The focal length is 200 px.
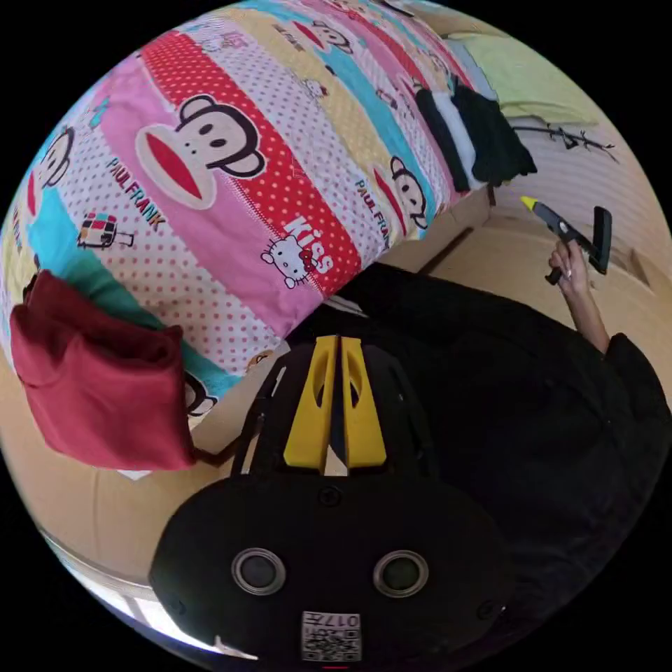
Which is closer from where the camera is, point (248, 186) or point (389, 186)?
point (248, 186)

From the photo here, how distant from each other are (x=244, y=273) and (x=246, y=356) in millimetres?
138

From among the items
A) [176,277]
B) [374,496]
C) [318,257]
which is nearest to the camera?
[374,496]

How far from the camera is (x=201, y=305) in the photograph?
0.790ft

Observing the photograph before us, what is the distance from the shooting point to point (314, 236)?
291 millimetres

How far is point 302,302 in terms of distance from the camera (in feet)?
1.09

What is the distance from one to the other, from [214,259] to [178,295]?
2.85 inches

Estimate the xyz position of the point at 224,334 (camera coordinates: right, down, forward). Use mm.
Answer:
(-176, -13, 274)

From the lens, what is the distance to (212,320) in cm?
25.6

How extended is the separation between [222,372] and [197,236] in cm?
21.8

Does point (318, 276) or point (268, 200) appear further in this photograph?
point (318, 276)

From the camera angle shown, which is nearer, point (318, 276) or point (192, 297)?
point (192, 297)

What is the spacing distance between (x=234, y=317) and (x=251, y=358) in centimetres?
8.3

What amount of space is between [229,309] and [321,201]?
0.23 m

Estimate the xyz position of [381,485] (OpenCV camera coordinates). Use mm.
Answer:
(13, 43, 49)

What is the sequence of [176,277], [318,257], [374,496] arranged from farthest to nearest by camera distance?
1. [318,257]
2. [176,277]
3. [374,496]

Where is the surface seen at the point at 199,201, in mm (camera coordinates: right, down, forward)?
(-192, -195, 187)

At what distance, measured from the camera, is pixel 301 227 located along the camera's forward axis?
0.28m

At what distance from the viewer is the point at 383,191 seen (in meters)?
0.32

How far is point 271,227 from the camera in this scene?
25.5cm

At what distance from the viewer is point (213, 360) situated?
0.28 meters

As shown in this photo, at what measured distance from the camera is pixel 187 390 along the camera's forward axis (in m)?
0.27

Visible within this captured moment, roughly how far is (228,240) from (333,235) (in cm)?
16.9
